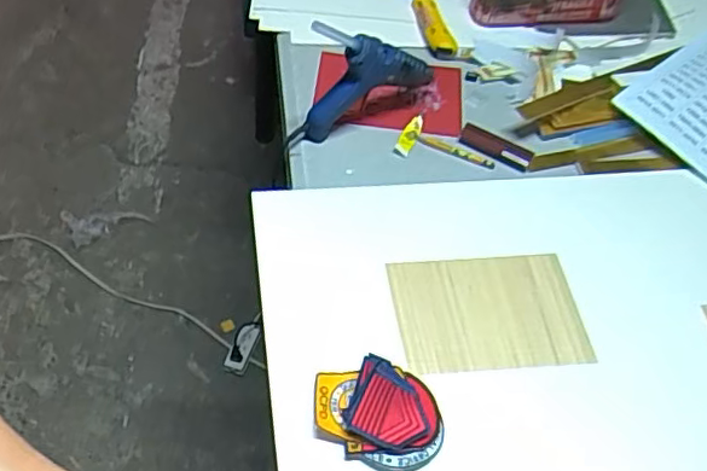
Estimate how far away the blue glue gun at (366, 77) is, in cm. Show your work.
Opposite edges: (302, 138), (432, 67)
True size ≈ 18.0 cm
Apparent size = √((432 − 302)² + (138 − 67)²) = 148 px
Focal length ≈ 690 px
Distance = focal length × true size / apparent size = 690 × 18.0 / 148 = 83.9 cm
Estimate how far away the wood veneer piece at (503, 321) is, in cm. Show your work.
Opposite edges: (396, 323), (578, 309)
True size ≈ 19.5 cm
Apparent size = √((578 − 396)² + (323 − 309)²) = 183 px
Distance = focal length × true size / apparent size = 690 × 19.5 / 183 = 73.5 cm
